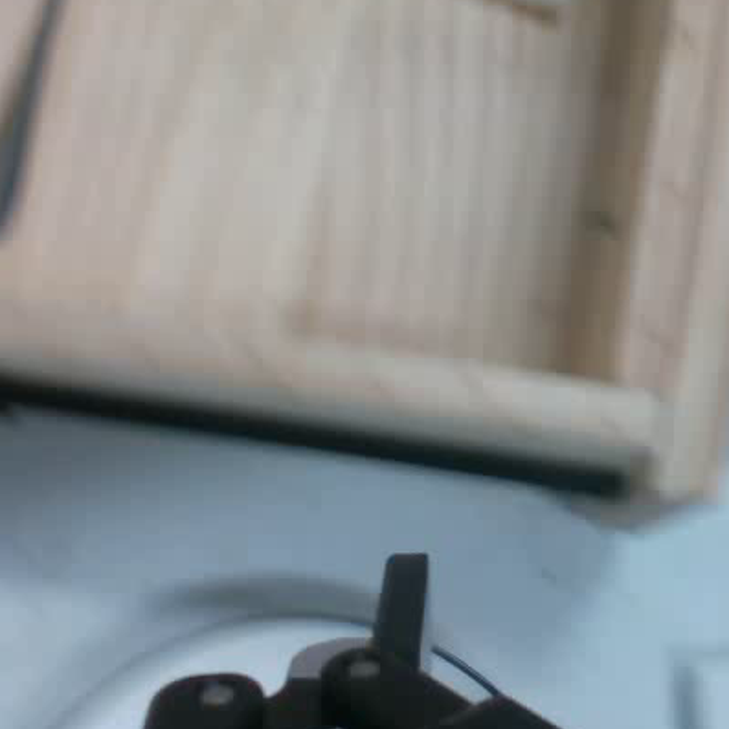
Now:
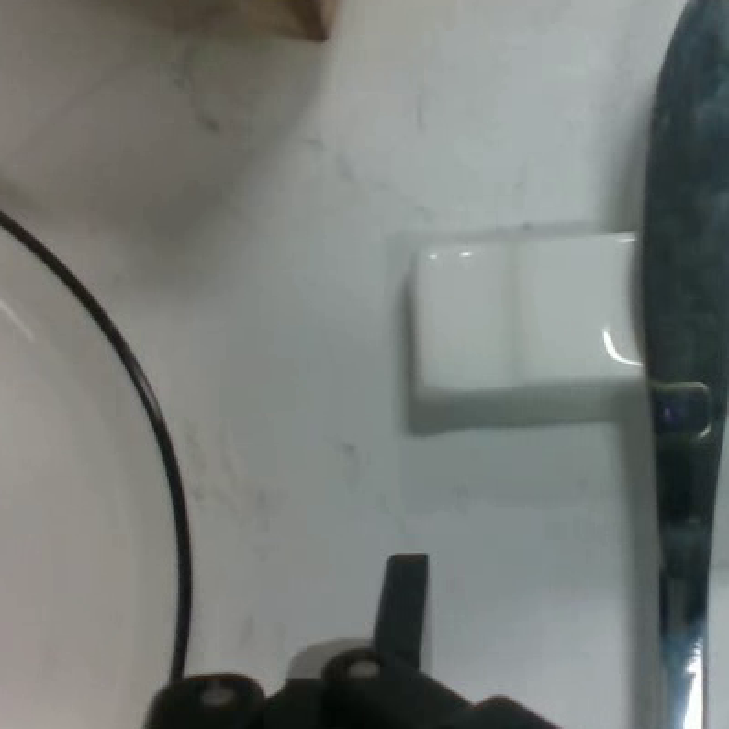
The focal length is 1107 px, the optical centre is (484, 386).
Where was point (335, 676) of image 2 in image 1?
on the gripper
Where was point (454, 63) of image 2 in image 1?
[698, 533]
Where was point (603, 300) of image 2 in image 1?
out of view
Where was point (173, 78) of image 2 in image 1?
[521, 545]
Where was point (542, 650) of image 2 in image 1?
out of view
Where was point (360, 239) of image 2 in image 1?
[648, 652]
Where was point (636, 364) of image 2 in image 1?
out of view
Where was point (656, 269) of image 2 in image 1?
out of view
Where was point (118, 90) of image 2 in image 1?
[487, 554]
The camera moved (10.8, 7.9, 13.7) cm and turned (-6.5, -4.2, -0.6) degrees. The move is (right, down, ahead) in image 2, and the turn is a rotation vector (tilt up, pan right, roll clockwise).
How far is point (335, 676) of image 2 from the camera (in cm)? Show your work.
Same point in image 1: it moves with the camera, so can't triangulate
Estimated depth ≈ 12.7 cm
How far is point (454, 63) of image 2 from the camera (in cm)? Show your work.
Same point in image 1: (698, 533)
Lens distortion: small
Without the rotation = (698, 533) rotated by (6.5, 4.2, 0.6) degrees = (780, 411)
Parallax in y = 411 − 63 = 348 px
Pixels from centre = 411 − 386 = 25 px
Depth = (focal length × move down − pixels from centre × move ahead) ÷ parallax = (1107 × 7.9 − 25 × 13.7) ÷ 348 = (8745.3 − 342.5) ÷ 348 = 8402.8 ÷ 348 = 24.1 cm
